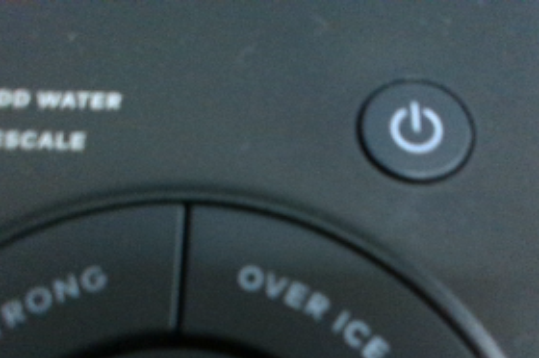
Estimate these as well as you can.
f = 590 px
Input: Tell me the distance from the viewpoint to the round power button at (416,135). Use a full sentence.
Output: The camera sees the round power button at (416,135) at a depth of 0.063m.
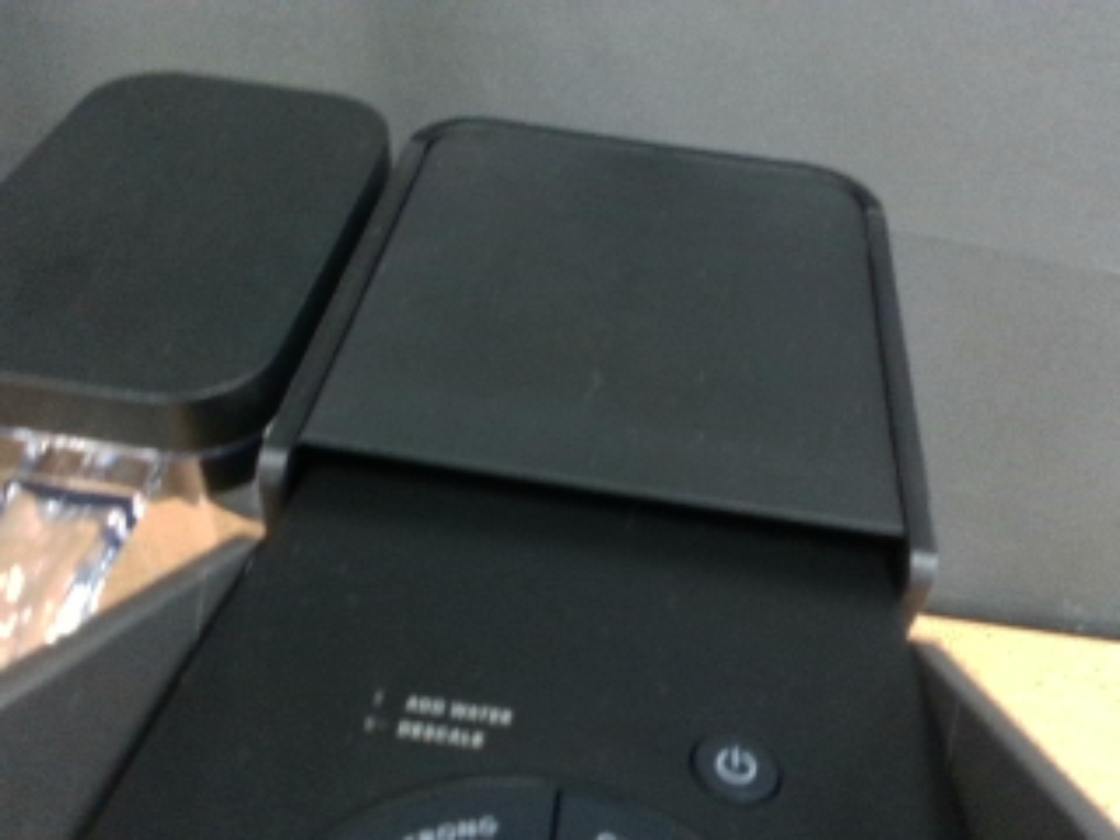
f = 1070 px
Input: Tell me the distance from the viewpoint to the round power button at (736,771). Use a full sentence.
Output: The camera sees the round power button at (736,771) at a depth of 0.152m.
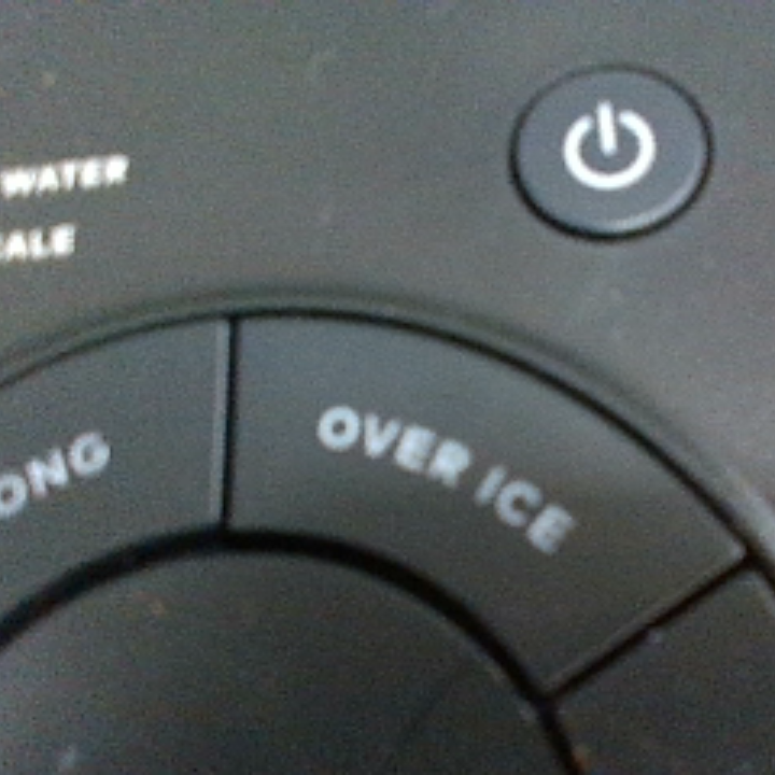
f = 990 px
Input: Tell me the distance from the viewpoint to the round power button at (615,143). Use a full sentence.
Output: The camera sees the round power button at (615,143) at a depth of 0.062m.
